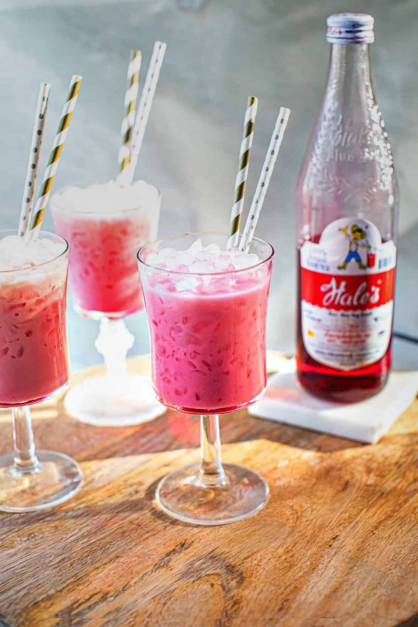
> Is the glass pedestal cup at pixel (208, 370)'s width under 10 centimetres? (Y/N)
Y
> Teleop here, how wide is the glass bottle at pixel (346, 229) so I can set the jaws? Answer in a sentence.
The estimated width of the glass bottle at pixel (346, 229) is 6.8 centimetres.
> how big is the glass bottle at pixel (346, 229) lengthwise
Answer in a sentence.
Physically, the glass bottle at pixel (346, 229) is about 28.1 centimetres in length.
